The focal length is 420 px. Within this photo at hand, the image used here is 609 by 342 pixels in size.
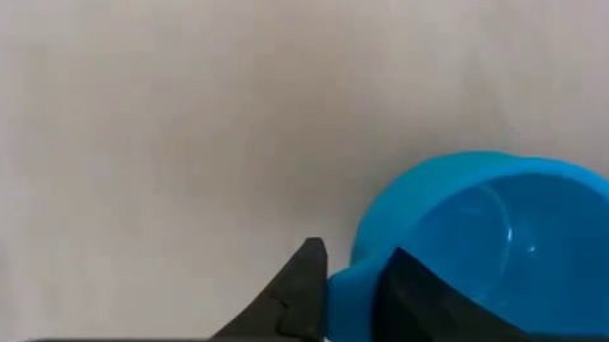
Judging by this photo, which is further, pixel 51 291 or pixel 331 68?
pixel 51 291

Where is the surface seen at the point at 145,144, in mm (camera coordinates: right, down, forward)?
(-47, -8, 122)

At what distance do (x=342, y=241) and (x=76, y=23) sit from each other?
99 mm

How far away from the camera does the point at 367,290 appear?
84mm

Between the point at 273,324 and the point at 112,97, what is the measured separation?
89 millimetres

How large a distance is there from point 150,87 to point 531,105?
0.107m

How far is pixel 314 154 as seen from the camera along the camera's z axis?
0.122 metres

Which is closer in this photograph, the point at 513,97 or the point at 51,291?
the point at 513,97

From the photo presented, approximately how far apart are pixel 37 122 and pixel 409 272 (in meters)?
0.114

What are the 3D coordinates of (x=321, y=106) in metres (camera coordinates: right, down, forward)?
(0.005, -0.018, 0.118)

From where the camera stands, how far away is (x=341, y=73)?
0.115m

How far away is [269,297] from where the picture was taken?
7.0cm

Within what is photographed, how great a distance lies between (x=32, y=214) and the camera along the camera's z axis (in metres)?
0.130

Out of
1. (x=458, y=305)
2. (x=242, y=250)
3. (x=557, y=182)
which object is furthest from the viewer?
(x=242, y=250)

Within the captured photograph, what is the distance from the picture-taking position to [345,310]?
0.086 m

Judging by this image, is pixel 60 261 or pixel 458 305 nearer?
pixel 458 305

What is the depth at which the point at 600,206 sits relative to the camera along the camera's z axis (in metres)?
0.110

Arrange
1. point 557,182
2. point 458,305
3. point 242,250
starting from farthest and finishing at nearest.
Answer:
1. point 242,250
2. point 557,182
3. point 458,305

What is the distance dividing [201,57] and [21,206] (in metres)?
0.077

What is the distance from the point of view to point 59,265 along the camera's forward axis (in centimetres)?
13.4

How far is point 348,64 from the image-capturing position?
11.5cm

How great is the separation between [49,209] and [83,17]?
6.0 centimetres

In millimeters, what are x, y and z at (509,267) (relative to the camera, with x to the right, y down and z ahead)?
(63, 30, 128)
